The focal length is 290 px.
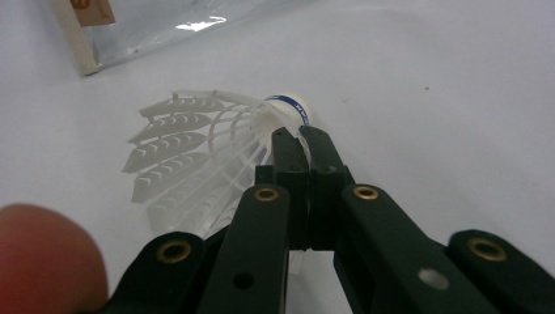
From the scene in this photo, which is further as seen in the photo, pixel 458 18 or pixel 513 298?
pixel 458 18

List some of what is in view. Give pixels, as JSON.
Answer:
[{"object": "shuttlecock", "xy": [195, 153]}]

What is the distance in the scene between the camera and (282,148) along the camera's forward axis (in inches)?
4.00

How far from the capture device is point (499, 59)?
0.173m

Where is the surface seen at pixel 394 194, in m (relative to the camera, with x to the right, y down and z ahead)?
(0.053, 0.017, 0.129)

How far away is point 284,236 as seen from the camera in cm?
6.1

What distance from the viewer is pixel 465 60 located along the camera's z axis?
0.174 metres

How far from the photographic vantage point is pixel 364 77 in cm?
16.8

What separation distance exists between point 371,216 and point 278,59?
0.445ft

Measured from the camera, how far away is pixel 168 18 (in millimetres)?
203

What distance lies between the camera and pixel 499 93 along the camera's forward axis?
159 mm

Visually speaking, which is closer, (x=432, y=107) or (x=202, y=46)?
(x=432, y=107)

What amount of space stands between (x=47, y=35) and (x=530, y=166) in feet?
0.980

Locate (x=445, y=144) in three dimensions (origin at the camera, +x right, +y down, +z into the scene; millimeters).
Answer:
(85, -6, 142)

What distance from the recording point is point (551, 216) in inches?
4.78

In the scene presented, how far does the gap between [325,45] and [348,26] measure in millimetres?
26

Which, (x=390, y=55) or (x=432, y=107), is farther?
(x=390, y=55)

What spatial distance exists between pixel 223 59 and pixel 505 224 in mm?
169
